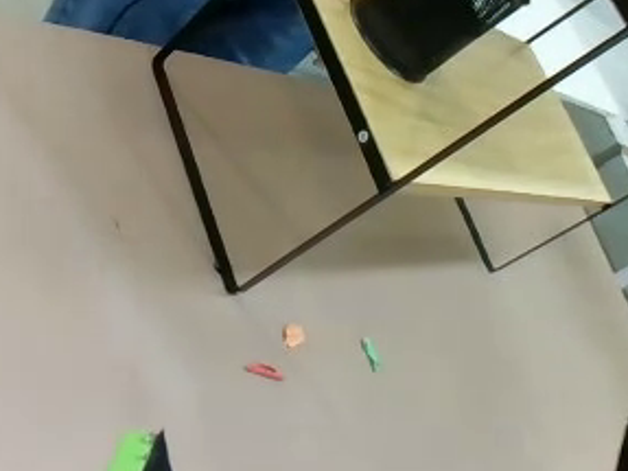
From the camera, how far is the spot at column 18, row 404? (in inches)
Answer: 16.7 inches
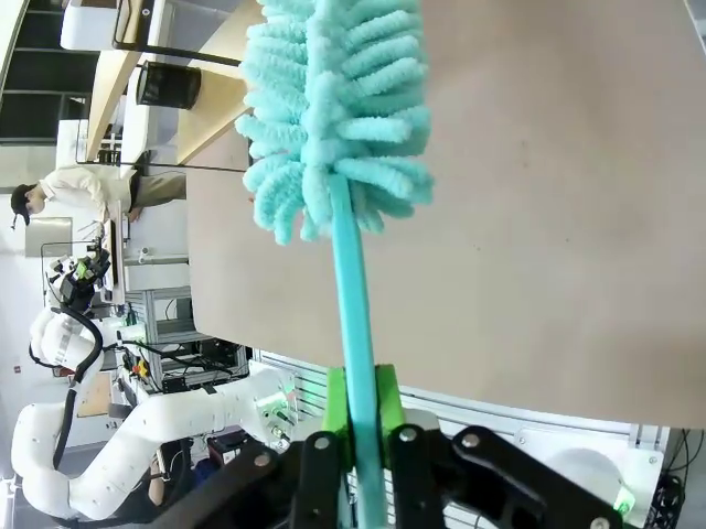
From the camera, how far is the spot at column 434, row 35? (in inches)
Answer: 18.2 inches
